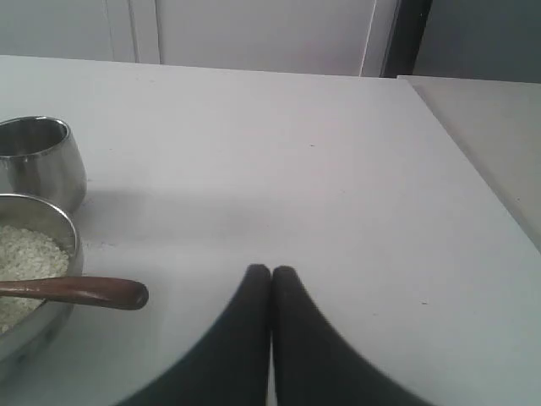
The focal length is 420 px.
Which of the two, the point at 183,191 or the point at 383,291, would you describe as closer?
the point at 383,291

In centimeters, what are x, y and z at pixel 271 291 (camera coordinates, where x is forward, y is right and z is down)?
(9.9, 0.1, 2.6)

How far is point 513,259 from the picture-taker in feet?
1.285

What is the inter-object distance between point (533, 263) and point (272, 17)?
83.5cm

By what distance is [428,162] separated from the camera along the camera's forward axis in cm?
52.9

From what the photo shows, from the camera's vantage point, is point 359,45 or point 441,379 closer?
point 441,379

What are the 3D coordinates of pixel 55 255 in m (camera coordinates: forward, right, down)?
(0.291, -0.148, 0.050)

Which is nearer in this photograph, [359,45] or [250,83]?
[250,83]

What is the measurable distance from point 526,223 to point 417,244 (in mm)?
136

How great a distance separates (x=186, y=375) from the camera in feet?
0.217

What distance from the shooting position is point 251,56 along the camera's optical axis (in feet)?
3.538

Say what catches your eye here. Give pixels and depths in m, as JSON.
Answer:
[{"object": "bowl", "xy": [51, 254], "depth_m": 0.292}]

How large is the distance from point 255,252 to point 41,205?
0.174 metres

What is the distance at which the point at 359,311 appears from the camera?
12.99 inches

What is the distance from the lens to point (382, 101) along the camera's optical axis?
2.240 ft

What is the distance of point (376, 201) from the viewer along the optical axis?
45.3 cm

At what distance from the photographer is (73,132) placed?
1.752ft
